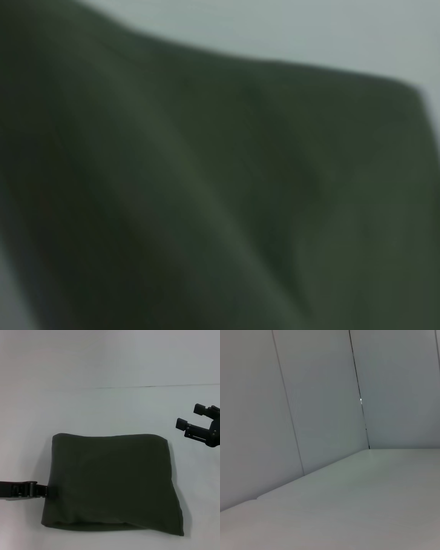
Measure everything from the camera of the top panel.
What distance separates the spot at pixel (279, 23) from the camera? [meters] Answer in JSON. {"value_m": 0.420}
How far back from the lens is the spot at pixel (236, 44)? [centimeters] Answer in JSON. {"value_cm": 38.4}
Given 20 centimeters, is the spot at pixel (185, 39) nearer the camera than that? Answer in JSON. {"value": false}
